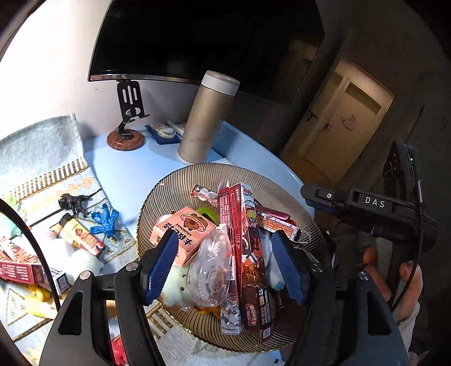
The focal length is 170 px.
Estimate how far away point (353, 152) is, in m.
2.83
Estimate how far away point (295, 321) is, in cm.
15.0
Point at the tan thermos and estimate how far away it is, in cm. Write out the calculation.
Position in the image: (207, 118)
Endpoints: (189, 113), (221, 125)
Size in the image = √((221 − 189)² + (125 − 113)²) = 34 px
Actual size ≈ 6.7 cm
Distance from the camera = focal length × actual size / size in the image = 170 × 6.7 / 34 = 33.5 cm
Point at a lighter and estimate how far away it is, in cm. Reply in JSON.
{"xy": [82, 234], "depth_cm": 16.0}
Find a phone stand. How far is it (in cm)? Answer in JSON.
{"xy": [127, 132], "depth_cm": 34.7}
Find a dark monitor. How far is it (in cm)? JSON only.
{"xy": [197, 39], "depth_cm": 22.9}
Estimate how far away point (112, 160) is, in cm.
28.8
